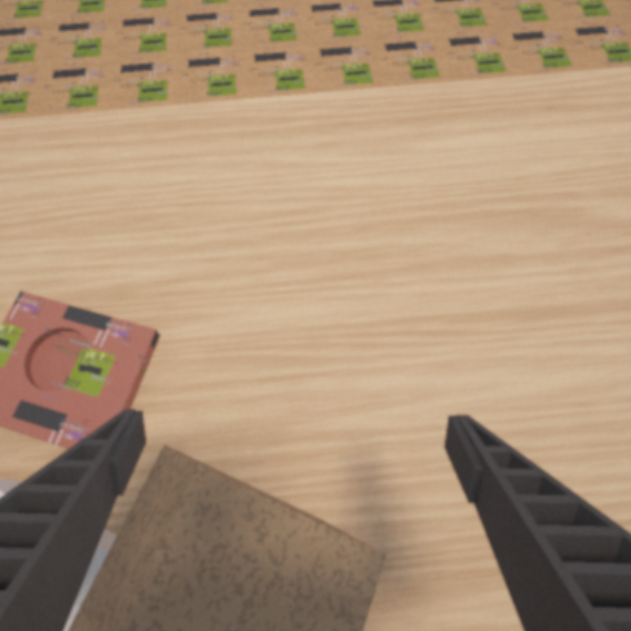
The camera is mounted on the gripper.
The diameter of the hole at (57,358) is 3 cm.
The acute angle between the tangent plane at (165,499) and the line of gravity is 30°.
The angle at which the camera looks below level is 70°.
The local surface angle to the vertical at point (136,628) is 60°.
